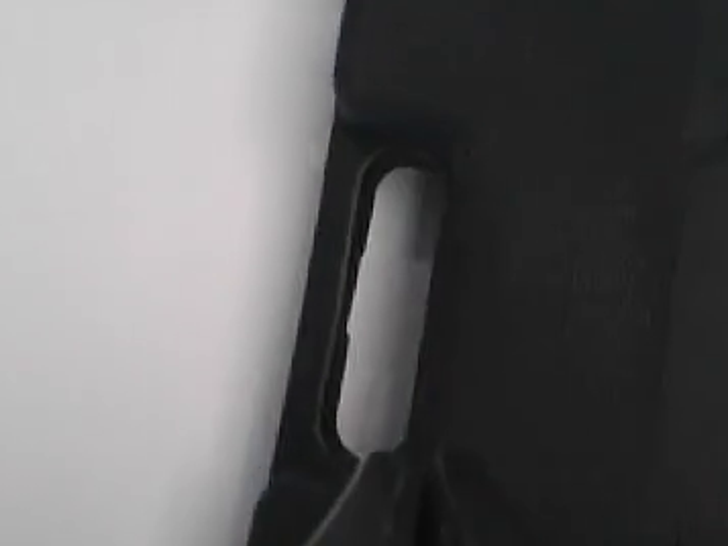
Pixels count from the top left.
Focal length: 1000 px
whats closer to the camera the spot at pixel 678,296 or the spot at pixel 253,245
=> The spot at pixel 678,296
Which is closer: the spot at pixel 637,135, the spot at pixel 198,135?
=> The spot at pixel 637,135
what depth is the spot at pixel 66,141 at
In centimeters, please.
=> 36.2cm
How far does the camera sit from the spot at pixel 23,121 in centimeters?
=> 36.6cm
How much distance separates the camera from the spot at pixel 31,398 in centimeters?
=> 35.0cm
